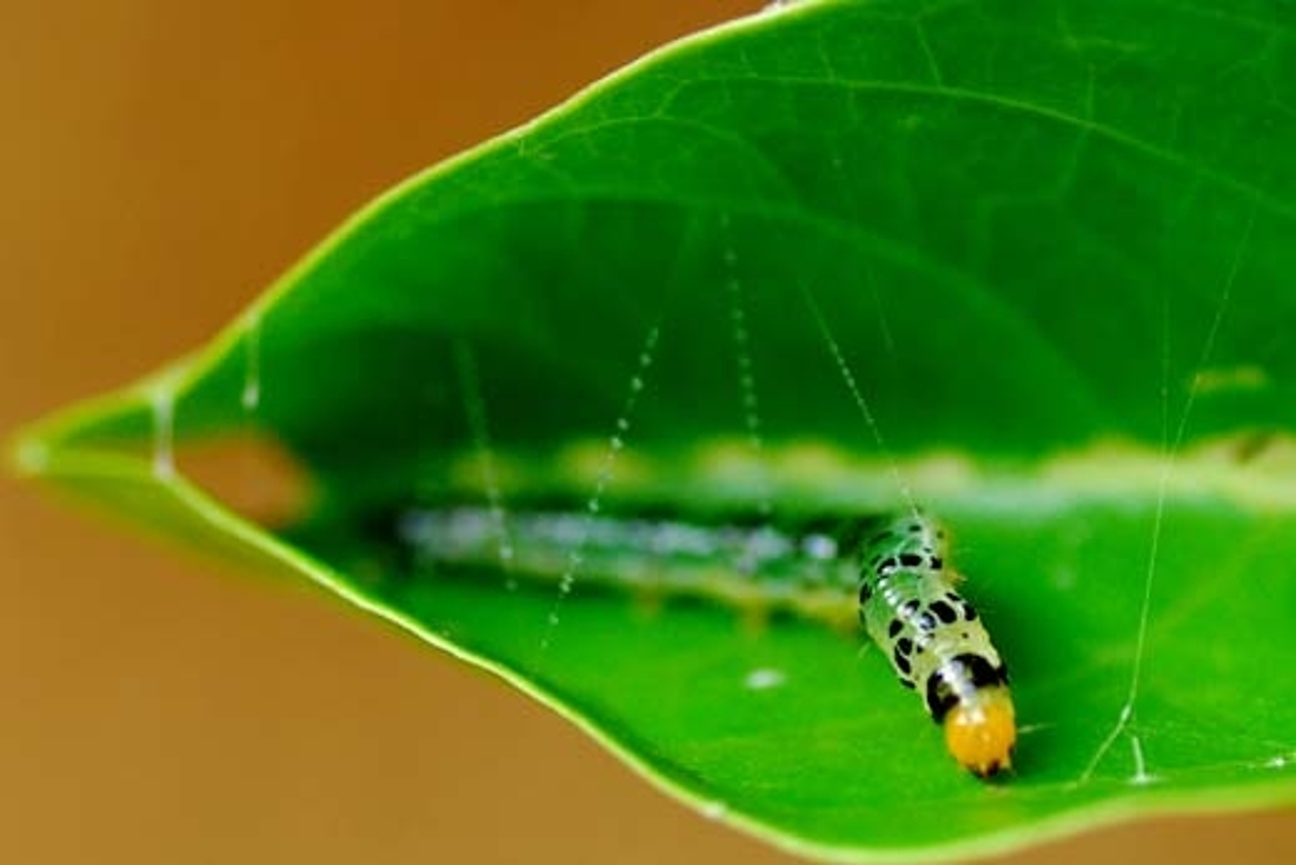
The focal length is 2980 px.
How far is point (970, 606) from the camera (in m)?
0.083
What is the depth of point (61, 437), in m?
0.089
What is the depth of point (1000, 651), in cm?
8.2
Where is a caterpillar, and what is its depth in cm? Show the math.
Position in the image: (776, 577)
Edges: (407, 512), (1005, 666)
Apparent span = √((1005 − 407)² + (666 − 512)²) = 618 px
Physical span ≈ 1.9 cm
Distance = focal length × physical span ÷ apparent span = 2980 × 1.9 ÷ 618 = 9.2 cm
